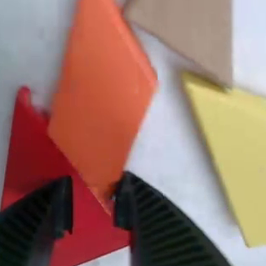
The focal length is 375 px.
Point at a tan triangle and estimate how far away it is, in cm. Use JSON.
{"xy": [193, 3], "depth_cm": 8.5}
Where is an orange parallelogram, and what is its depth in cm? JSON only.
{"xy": [102, 100], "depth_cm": 10.6}
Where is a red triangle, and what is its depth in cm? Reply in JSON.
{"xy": [39, 175], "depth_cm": 12.5}
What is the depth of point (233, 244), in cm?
13.7
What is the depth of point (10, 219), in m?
0.104
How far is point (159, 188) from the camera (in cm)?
12.7
